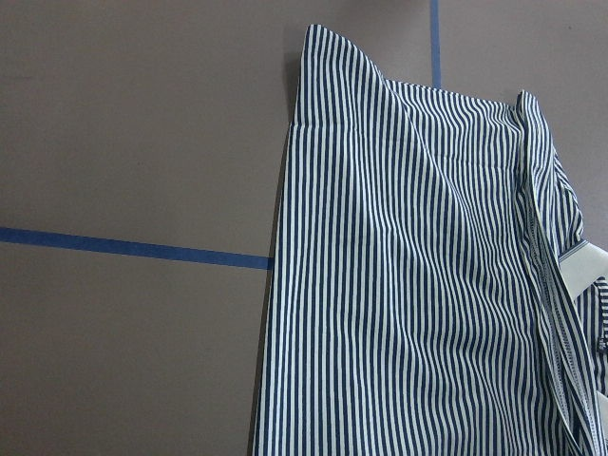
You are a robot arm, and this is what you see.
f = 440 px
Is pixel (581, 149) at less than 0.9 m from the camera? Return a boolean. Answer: True
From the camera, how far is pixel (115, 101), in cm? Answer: 34.1 cm
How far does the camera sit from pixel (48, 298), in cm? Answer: 29.6 cm
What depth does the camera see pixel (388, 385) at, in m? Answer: 0.347 m
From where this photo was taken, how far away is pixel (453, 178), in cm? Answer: 41.4 cm
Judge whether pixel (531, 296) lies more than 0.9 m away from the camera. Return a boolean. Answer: False
